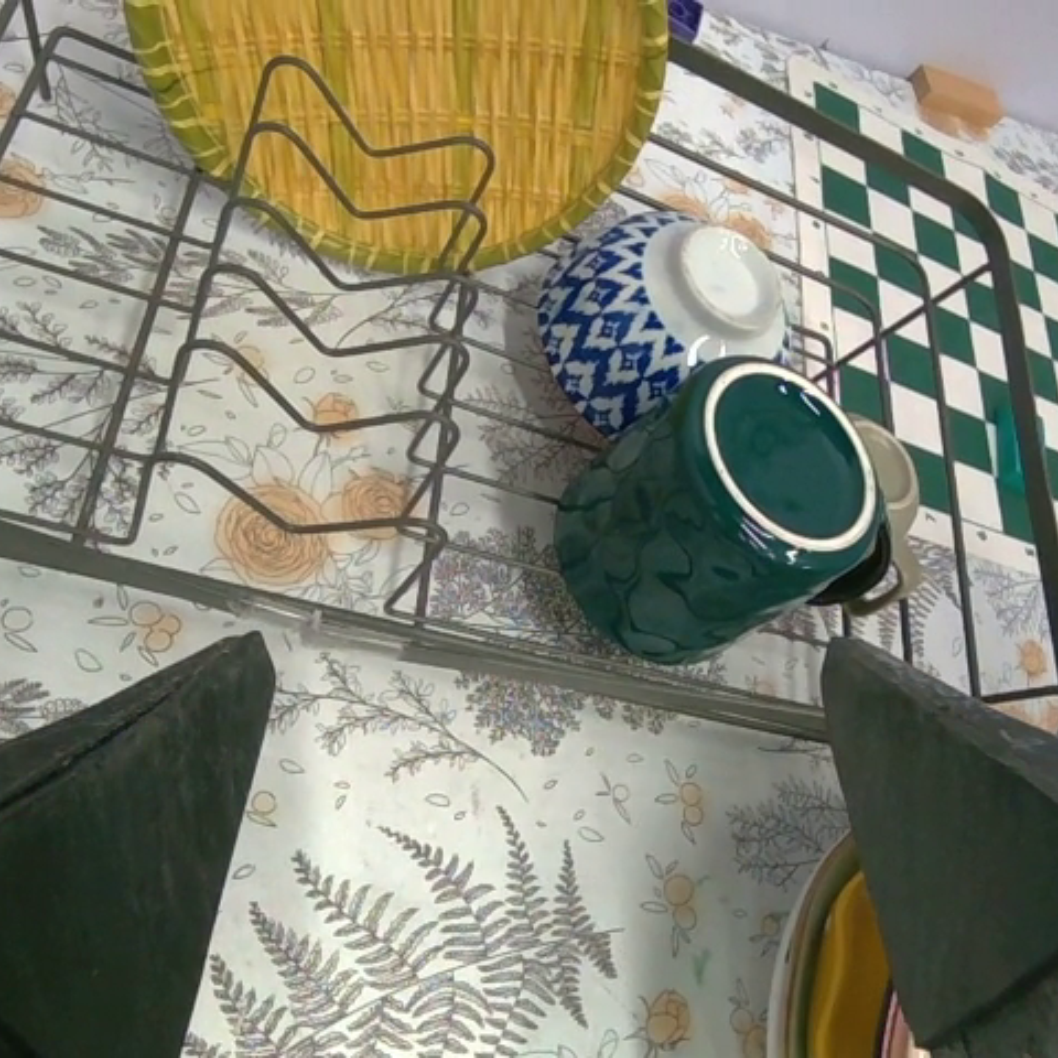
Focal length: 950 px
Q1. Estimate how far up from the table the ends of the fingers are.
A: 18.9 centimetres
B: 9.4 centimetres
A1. A: 18.9 centimetres

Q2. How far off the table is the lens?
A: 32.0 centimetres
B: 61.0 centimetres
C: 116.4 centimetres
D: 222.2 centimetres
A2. A: 32.0 centimetres

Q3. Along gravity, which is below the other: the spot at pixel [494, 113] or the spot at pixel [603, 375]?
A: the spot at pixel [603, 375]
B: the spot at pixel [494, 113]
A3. A: the spot at pixel [603, 375]

